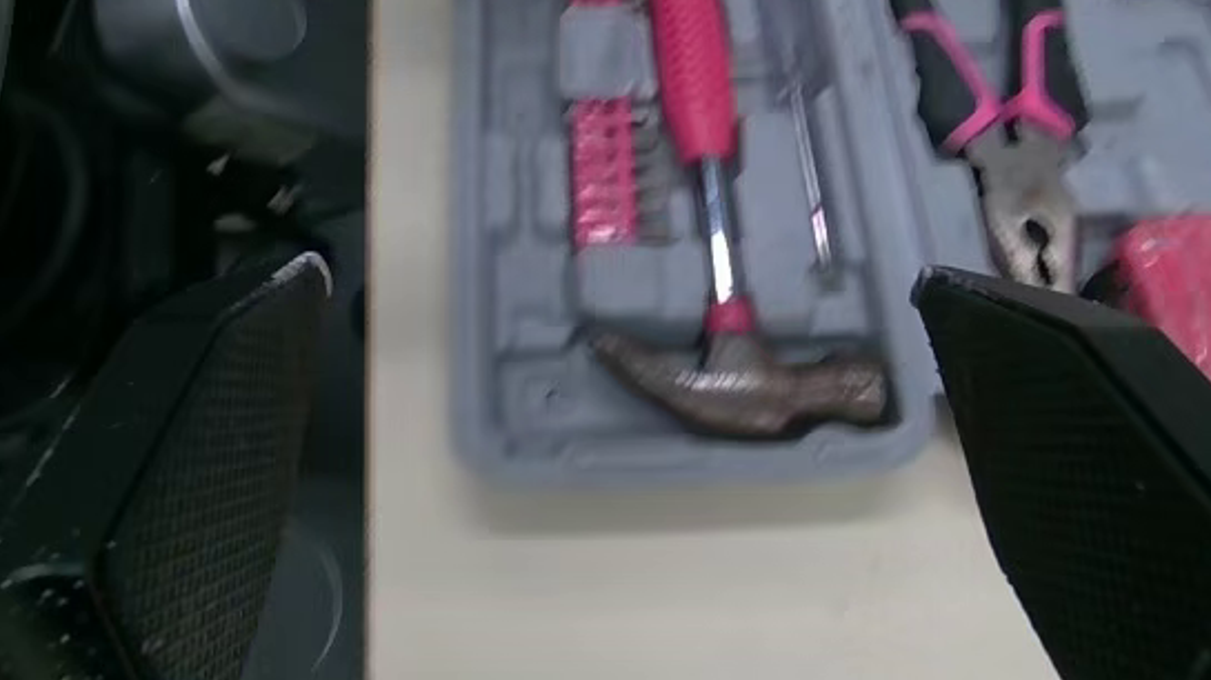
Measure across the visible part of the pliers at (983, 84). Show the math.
Physical span ~ 4.8 cm
Endpoints: (917, 101), (1072, 62)
Span in the image = sqrt((1072 - 917)**2 + (101 - 62)**2) = 160 px
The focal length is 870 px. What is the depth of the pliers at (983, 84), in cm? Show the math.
Distance from the camera = focal length * physical span / span in the image = 870 * 4.8 / 160 = 26.1 cm
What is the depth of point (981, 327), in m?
0.089
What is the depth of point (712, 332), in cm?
22.1
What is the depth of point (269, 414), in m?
0.082
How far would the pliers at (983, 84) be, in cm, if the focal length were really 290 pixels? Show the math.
Distance from the camera = focal length * physical span / span in the image = 290 * 4.8 / 160 = 8.7 cm
